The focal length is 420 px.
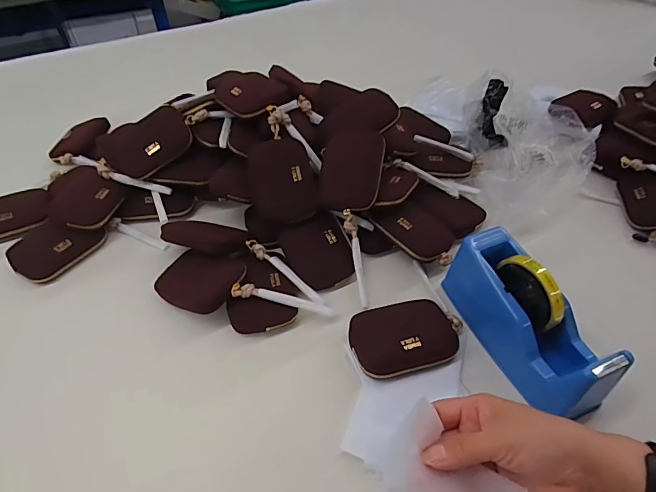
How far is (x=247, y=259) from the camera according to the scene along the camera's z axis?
542mm

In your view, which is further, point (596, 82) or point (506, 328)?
point (596, 82)

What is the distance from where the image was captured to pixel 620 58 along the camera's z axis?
1251 mm

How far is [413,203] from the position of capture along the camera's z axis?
0.598m

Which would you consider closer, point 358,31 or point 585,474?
point 585,474

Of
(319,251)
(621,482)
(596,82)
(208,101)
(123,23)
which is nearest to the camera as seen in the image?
(621,482)

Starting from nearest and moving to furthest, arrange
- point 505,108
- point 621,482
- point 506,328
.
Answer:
point 621,482, point 506,328, point 505,108

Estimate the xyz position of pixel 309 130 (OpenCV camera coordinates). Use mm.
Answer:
(-29, -178, 639)

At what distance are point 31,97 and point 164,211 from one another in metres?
0.694

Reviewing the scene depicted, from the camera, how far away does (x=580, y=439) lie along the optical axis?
284 mm

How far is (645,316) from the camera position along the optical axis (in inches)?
21.70

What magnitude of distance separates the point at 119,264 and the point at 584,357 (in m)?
0.608

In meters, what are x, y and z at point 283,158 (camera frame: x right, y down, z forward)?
(-0.062, -0.120, 0.570)

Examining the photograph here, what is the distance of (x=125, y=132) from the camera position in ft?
2.093

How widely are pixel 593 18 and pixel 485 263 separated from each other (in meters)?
1.341

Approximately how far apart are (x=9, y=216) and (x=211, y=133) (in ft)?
1.056

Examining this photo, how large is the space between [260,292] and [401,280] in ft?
0.618

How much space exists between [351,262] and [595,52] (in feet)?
4.301

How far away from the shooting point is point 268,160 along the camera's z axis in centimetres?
57.3

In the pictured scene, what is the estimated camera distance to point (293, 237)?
566 mm

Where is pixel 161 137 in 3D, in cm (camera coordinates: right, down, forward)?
(-24.9, -16.2, 62.3)

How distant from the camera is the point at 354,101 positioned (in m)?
0.644

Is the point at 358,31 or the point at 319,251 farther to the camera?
the point at 358,31
